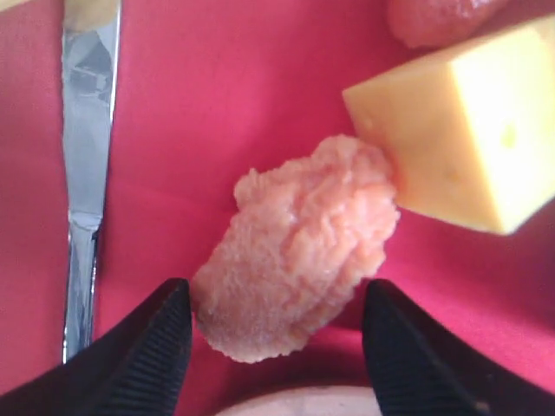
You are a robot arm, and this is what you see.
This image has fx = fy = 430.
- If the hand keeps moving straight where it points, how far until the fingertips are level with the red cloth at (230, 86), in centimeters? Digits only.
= 2.2
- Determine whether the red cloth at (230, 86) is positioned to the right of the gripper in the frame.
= no
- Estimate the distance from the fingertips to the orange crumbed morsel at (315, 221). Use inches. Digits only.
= 1.4
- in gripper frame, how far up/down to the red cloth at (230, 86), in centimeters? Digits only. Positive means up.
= 5.9
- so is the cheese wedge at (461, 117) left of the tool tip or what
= no
